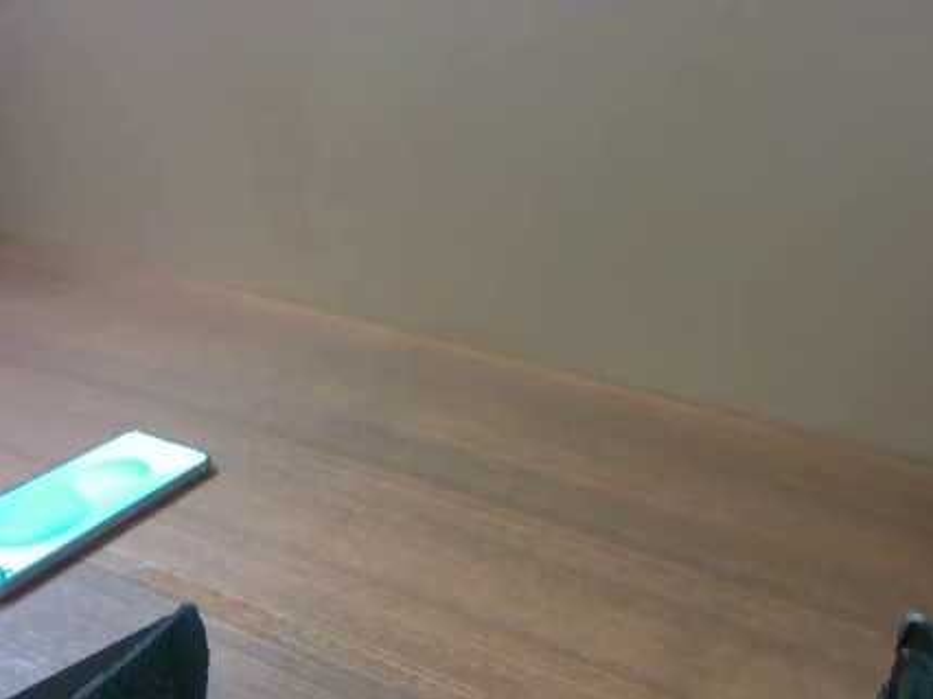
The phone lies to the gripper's left.
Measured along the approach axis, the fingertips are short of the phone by 0.216 metres.
